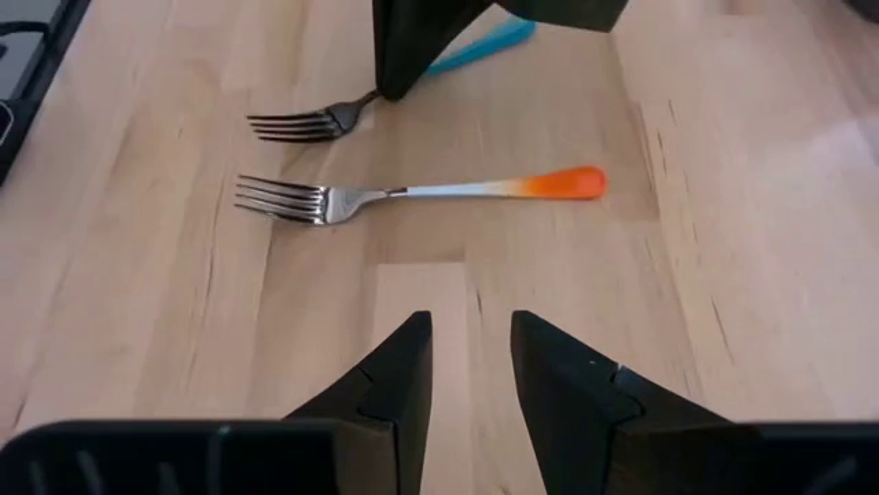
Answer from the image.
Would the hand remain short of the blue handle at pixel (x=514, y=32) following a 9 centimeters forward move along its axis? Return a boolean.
True
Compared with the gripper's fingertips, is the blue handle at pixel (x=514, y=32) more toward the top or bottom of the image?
The blue handle at pixel (x=514, y=32) is closer to the top edge than the gripper's fingertips.
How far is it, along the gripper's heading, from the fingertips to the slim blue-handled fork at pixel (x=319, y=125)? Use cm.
Still 14.7 centimeters.
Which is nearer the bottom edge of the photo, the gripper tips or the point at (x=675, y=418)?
The point at (x=675, y=418) is nearer the bottom of the photo than the gripper tips.
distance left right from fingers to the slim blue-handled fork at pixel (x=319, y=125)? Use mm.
73 millimeters left, more or less.
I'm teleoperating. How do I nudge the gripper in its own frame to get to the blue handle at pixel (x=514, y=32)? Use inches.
Move the gripper 1.4 inches right, 3.3 inches up and 7.5 inches forward.
